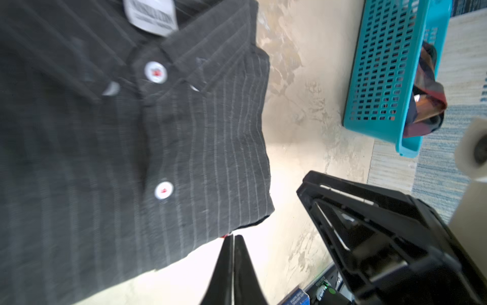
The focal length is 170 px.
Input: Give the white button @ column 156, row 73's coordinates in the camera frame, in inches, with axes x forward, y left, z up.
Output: (4.2, 1.9, 1.7)
